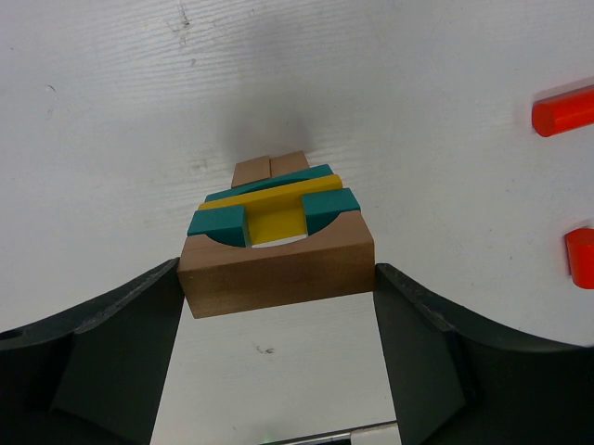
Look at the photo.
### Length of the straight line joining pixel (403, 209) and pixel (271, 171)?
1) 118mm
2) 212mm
1) 118mm

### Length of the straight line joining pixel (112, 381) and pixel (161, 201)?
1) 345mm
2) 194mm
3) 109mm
2) 194mm

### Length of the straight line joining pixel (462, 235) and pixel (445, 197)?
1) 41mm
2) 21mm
1) 41mm

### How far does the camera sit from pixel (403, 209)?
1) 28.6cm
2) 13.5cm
1) 28.6cm

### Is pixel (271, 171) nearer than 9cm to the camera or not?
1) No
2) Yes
1) No

